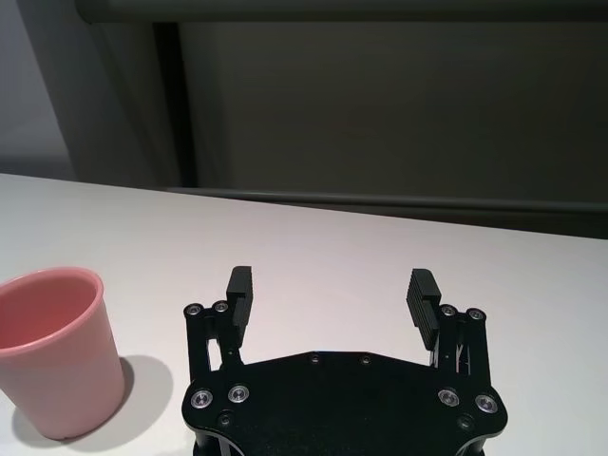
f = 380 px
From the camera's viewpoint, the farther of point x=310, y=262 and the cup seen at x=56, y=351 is point x=310, y=262.
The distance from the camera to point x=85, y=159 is 64 cm.
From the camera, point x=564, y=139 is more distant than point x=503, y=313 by 52 cm.
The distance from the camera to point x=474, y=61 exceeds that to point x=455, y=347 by 64 cm.
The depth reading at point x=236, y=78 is 85 cm.
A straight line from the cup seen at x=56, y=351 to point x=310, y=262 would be 23 cm long.
